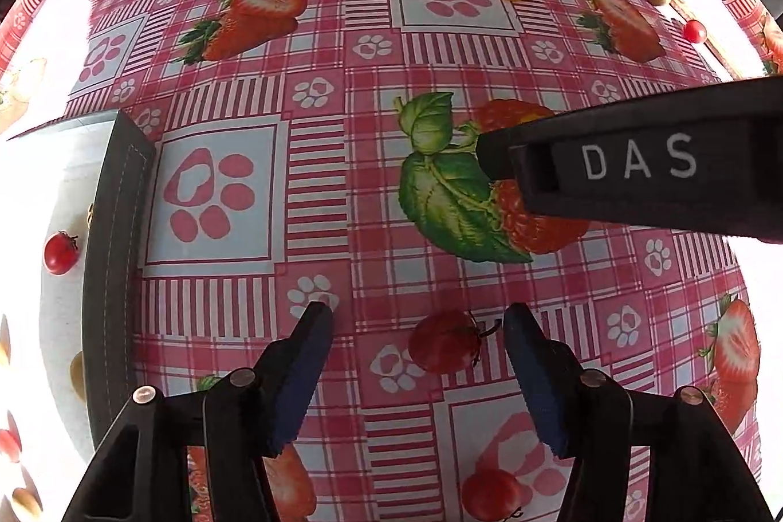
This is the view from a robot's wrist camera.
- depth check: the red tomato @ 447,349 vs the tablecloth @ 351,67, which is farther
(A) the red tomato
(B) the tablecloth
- (B)
